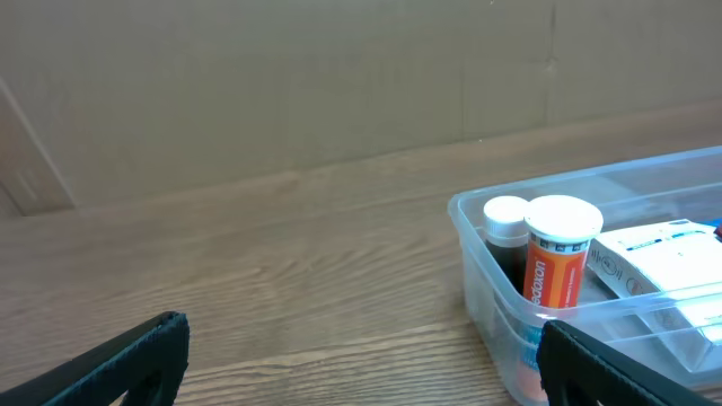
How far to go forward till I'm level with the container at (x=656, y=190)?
About 20.2 cm.
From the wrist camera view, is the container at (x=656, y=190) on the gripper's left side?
No.
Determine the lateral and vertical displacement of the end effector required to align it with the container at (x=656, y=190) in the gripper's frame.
24.1 cm right, 4.8 cm down.
